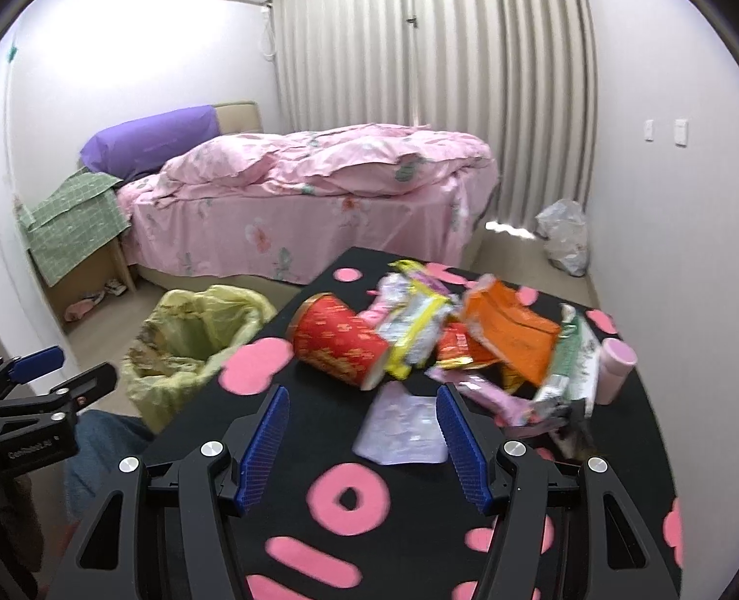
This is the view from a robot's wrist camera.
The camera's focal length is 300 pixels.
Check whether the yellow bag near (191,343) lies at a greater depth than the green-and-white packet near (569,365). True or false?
true

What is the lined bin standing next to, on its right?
The black table with pink shapes

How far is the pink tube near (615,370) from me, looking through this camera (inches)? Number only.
9.7

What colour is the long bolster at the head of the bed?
The bolster is purple.

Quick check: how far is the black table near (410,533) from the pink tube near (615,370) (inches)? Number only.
10.8

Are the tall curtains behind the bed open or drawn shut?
The curtains are drawn shut.

